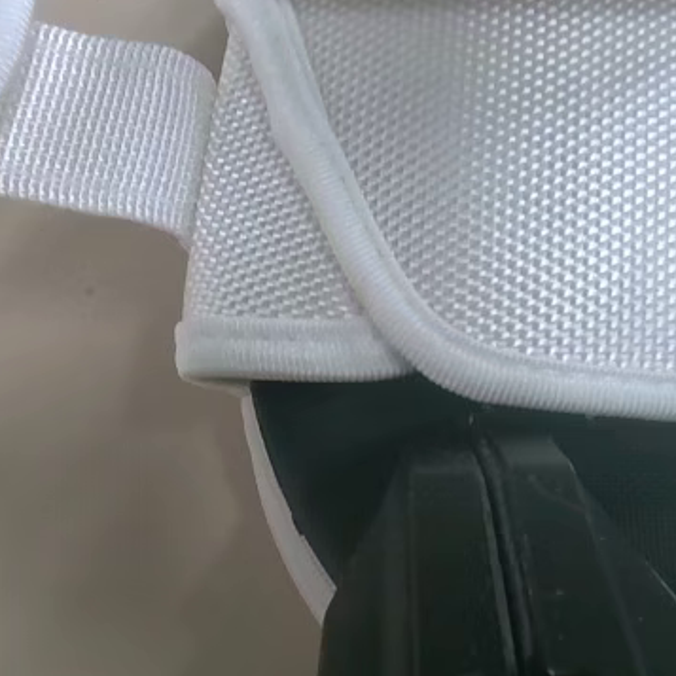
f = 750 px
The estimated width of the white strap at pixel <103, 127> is 2.6 cm.
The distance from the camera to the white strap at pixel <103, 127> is 10.1 cm.
